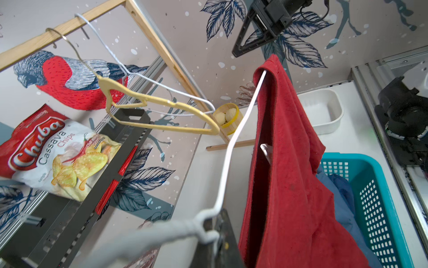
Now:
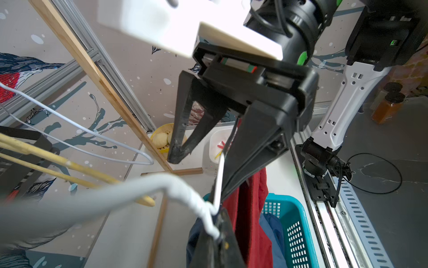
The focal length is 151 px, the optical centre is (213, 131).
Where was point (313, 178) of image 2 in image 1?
[401, 140]
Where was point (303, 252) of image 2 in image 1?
[379, 210]
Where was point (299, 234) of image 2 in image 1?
[374, 192]
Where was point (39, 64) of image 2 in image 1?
[136, 69]
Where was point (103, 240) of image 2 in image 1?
[184, 194]
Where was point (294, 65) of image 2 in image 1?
moved
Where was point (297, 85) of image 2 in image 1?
moved
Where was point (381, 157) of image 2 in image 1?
out of view
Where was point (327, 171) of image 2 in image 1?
[426, 130]
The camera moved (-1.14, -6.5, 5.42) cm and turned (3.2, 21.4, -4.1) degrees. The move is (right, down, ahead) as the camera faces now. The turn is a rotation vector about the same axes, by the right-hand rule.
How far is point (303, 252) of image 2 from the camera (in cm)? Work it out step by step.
Same point in image 1: (379, 210)
Lens distortion: small, but non-square pixels can throw off triangulation
Depth by eye ≈ 32.4 cm
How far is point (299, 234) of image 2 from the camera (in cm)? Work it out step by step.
Same point in image 1: (374, 192)
Lens distortion: small, but non-square pixels can throw off triangulation
Depth by eye ≈ 34.9 cm
